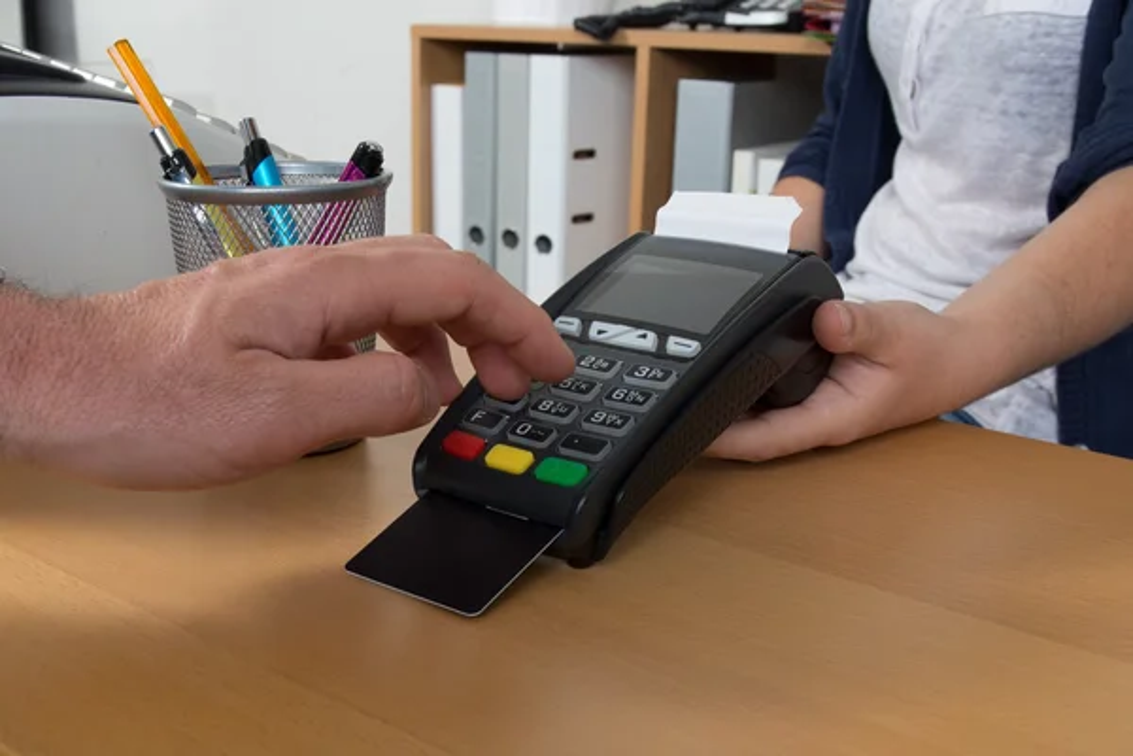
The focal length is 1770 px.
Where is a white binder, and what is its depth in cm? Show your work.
Location: (576, 165)
Endpoints: (542, 301), (590, 55)
Size in pixels = sqrt((590 - 542)^2 + (301 - 55)^2) = 251 px
Actual size ≈ 23.2 cm
Distance from the camera = focal length * actual size / size in pixels = 1770 * 23.2 / 251 = 163.6 cm
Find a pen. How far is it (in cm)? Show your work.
Location: (176, 135)
Endpoints: (116, 42), (244, 252)
Size in pixels = sqrt((244 - 116)^2 + (252 - 42)^2) = 246 px
Actual size ≈ 10.7 cm
Distance from the camera = focal length * actual size / size in pixels = 1770 * 10.7 / 246 = 77.0 cm
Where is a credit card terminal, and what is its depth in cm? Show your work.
Location: (603, 414)
Endpoints: (384, 584), (814, 256)
Size in pixels = sqrt((814 - 384)^2 + (584 - 256)^2) = 541 px
Actual size ≈ 19.7 cm
Distance from the camera = focal length * actual size / size in pixels = 1770 * 19.7 / 541 = 64.5 cm
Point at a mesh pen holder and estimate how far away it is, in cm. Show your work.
Location: (272, 218)
Endpoints: (167, 210), (382, 222)
Size in pixels = sqrt((382 - 167)^2 + (222 - 210)^2) = 215 px
Actual size ≈ 8.5 cm
Distance from the camera = focal length * actual size / size in pixels = 1770 * 8.5 / 215 = 70.0 cm
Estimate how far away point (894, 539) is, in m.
0.64
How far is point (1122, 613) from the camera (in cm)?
59.8
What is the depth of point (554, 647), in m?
0.56
